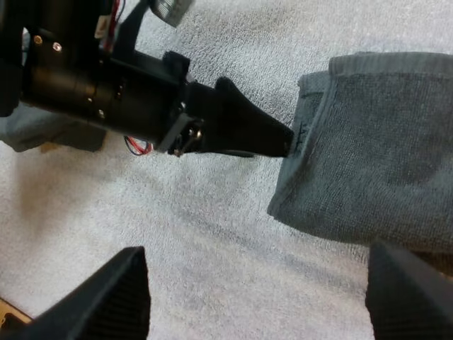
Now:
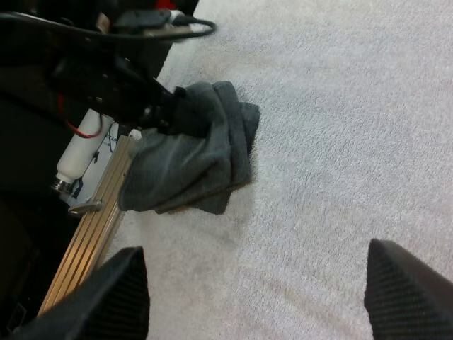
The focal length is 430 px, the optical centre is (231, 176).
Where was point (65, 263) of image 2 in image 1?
out of view
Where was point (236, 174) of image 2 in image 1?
hidden
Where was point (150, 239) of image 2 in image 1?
[21, 186]
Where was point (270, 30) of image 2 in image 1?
out of view
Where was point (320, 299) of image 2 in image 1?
[209, 230]
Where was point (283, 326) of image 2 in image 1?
[173, 261]
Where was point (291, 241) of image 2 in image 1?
[176, 174]
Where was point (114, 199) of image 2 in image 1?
out of view
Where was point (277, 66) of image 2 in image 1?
out of view
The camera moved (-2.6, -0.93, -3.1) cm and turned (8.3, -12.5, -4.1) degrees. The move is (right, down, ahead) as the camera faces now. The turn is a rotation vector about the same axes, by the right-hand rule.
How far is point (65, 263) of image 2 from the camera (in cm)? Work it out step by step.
Same point in image 1: out of view, so can't triangulate
Depth ≈ 69.5 cm
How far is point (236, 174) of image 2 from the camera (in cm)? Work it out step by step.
Same point in image 1: hidden, so can't triangulate
Depth ≈ 51.1 cm
